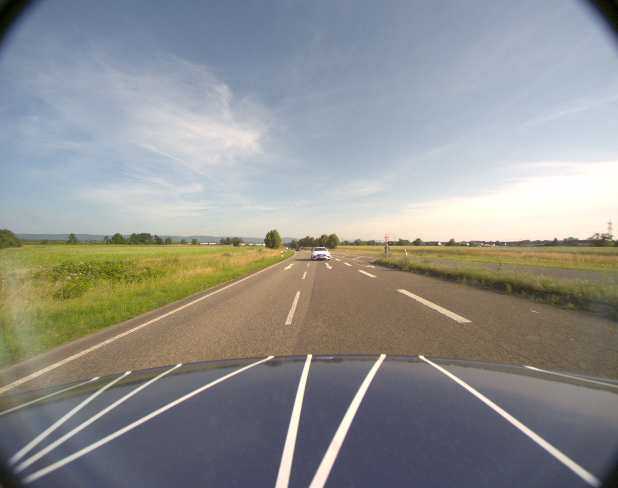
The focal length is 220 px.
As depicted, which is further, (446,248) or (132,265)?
(446,248)

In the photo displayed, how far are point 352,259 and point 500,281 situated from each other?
18009mm

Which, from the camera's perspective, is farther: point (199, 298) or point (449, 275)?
point (449, 275)

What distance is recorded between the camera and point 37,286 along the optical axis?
8034 mm

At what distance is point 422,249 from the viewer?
148 ft

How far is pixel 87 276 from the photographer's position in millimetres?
9428

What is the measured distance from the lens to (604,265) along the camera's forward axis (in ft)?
62.7

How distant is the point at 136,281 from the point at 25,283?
3.52 m

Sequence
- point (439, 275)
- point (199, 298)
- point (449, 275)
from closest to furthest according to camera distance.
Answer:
point (199, 298) → point (449, 275) → point (439, 275)

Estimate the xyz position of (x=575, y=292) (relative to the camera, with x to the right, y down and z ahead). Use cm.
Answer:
(662, 114, 542)

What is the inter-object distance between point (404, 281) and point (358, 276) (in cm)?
244

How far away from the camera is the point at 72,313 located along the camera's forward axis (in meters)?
5.78

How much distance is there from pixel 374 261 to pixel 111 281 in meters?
18.8

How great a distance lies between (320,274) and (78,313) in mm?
9290

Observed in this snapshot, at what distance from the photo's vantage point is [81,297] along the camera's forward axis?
7430mm

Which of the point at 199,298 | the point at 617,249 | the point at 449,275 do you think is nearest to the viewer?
the point at 199,298

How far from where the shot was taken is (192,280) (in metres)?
11.1

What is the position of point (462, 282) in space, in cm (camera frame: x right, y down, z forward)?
(583, 137, 833)

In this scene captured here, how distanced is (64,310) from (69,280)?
4.25 meters

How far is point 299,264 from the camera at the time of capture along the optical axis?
19064 mm

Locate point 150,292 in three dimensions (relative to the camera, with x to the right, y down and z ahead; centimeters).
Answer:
(-625, 180, 851)

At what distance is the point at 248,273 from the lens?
43.6 feet

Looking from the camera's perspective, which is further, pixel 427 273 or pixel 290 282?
pixel 427 273
